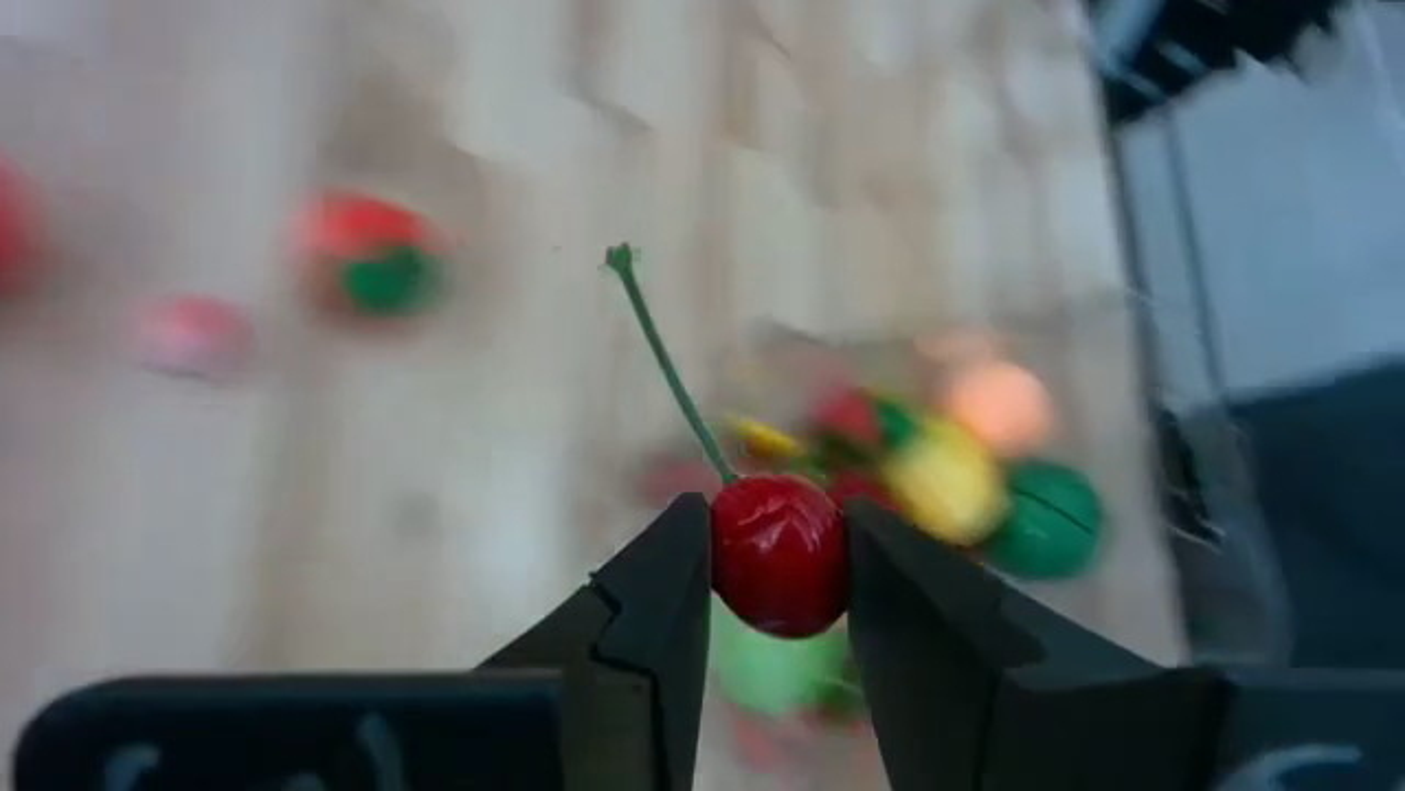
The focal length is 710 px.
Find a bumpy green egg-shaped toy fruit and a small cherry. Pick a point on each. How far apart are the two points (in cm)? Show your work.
Bumpy green egg-shaped toy fruit: at (1041, 548), depth ≈ 33.4 cm
Small cherry: at (778, 524), depth ≈ 9.5 cm
Offset across the image ≈ 15.7 cm
Depth offset = 33.4 - 9.5 = 23.9 cm
Total distance = sqrt(offset across the image^2 + depth offset^2) = sqrt(15.7^2 + 23.9^2) = 28.6 cm
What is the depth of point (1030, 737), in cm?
5.4
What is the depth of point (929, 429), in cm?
34.2
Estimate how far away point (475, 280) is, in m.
0.29
